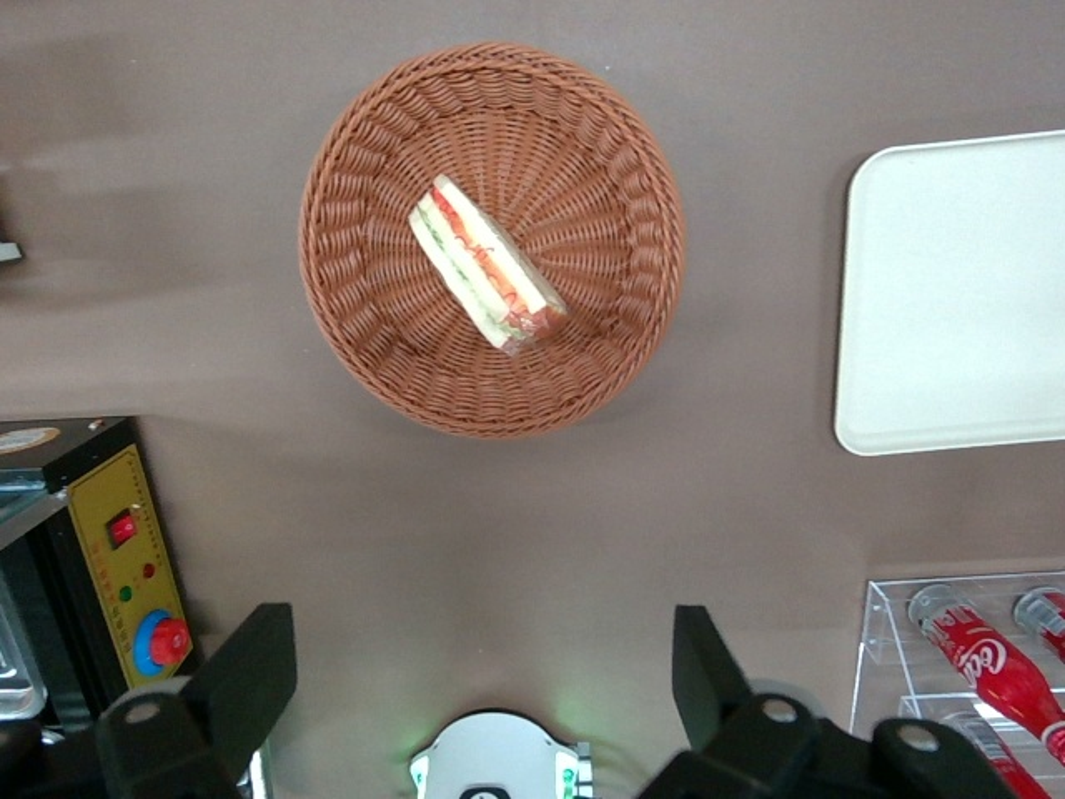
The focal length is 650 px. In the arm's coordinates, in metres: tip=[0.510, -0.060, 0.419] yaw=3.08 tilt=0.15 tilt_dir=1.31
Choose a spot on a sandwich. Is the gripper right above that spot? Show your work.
Sandwich: at (485, 265)
Where the gripper would land: (533, 322)
Error right in the image ≈ -0.031 m
Error up in the image ≈ 0.058 m
Image right, in the arm's axes = (cos(yaw), sin(yaw)) = (cos(3.08), sin(3.08)) = (-0.998, 0.062)
Image up, in the arm's axes = (-sin(yaw), cos(yaw)) = (-0.062, -0.998)
Move = error right × image right + error up × image up = -0.031 × (-0.998, 0.062) + 0.058 × (-0.062, -0.998) = (0.027, -0.060) m
New position = tip + move = (0.510, -0.060) + (0.027, -0.060) = (0.537, -0.120) m
Distance to move = √(0.027² + (-0.060)²) = 0.066 m
Lined up (within 0.02 m)? 0.066 ≥ 0.02, so no
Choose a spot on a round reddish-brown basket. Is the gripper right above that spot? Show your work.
Round reddish-brown basket: at (383, 350)
Where the gripper would land: (533, 322)
Error right in the image ≈ -0.125 m
Error up in the image ≈ -0.017 m
Image right, in the arm's axes = (cos(yaw), sin(yaw)) = (cos(3.08), sin(3.08)) = (-0.998, 0.062)
Image up, in the arm's axes = (-sin(yaw), cos(yaw)) = (-0.062, -0.998)
Move = error right × image right + error up × image up = -0.125 × (-0.998, 0.062) + (-0.017) × (-0.062, -0.998) = (0.126, 0.009) m
New position = tip + move = (0.510, -0.060) + (0.126, 0.009) = (0.636, -0.051) m
Distance to move = √(0.126² + 0.009²) = 0.126 m
Lined up (within 0.02 m)? 0.126 ≥ 0.02, so no
